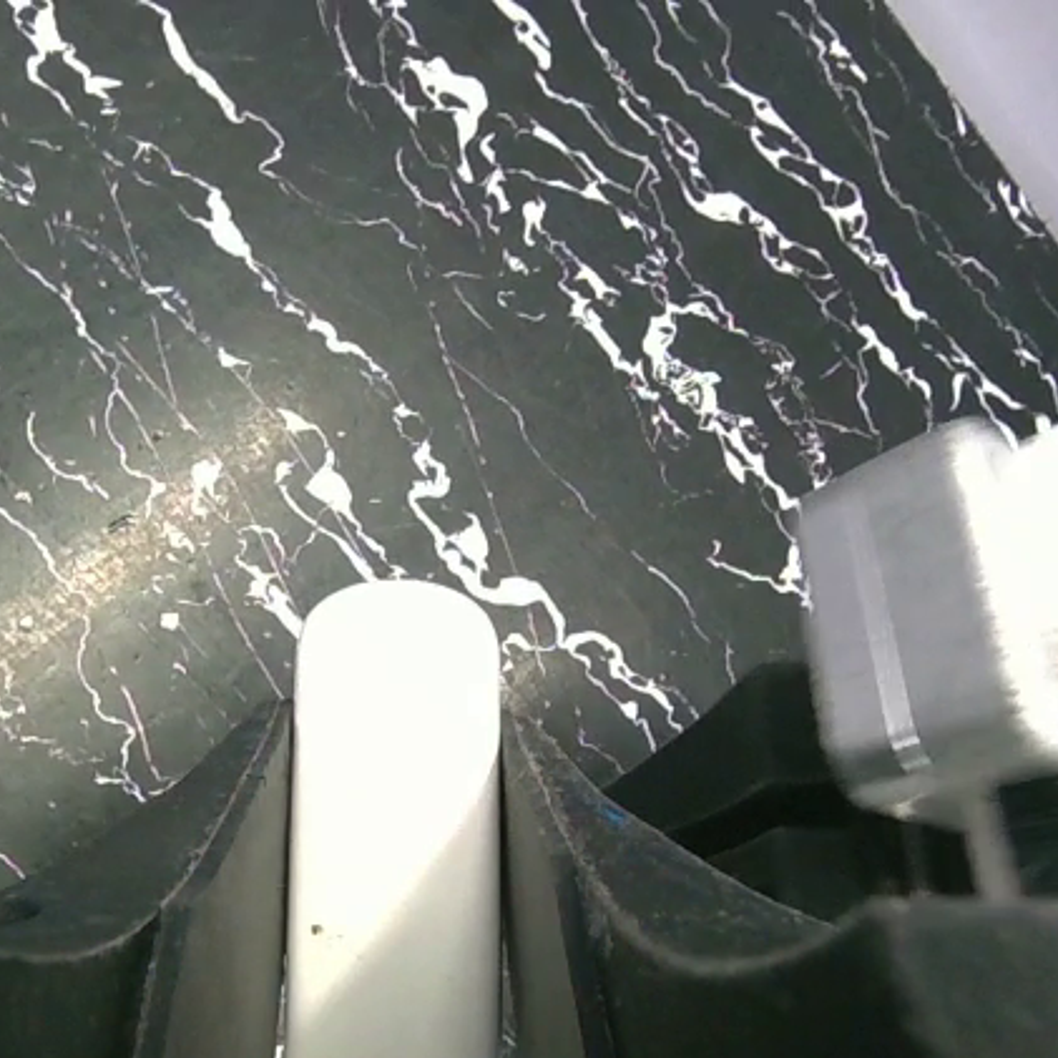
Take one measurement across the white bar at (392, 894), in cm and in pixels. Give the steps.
Actual size ~ 2.6 cm
Endpoints: (290, 894), (496, 894)
Size in pixels = 496 - 290 = 206 px
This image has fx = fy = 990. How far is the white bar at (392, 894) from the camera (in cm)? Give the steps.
Distance = focal length * actual size / size in pixels = 990 * 2.6 / 206 = 12.5 cm
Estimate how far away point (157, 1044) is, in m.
0.07
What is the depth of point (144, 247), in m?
0.37
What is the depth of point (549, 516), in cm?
41.5
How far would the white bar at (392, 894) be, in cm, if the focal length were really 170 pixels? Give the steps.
Distance = focal length * actual size / size in pixels = 170 * 2.6 / 206 = 2.1 cm
